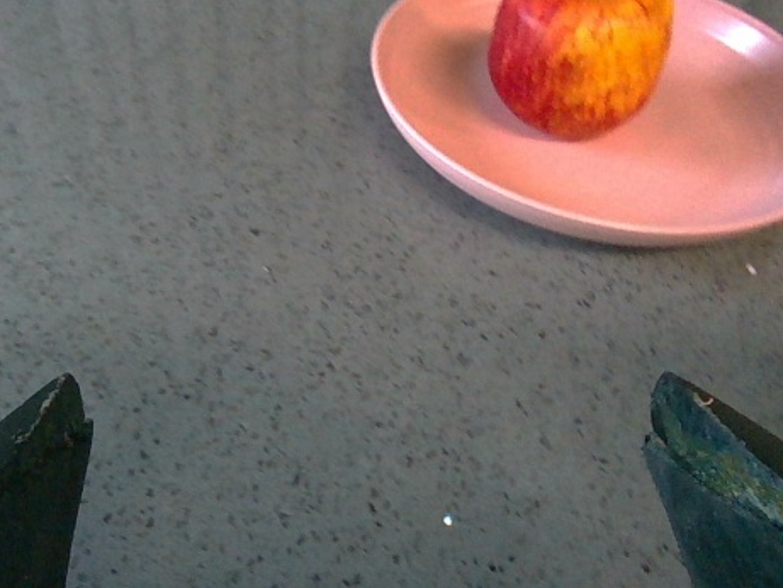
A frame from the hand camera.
<question>Would you disagree or agree that, from the camera's view, the apple is not on the gripper's right?</question>
<answer>Disagree</answer>
<question>With x growing to the right, is centre_x minus the apple's x greater than zero?</question>
<answer>No</answer>
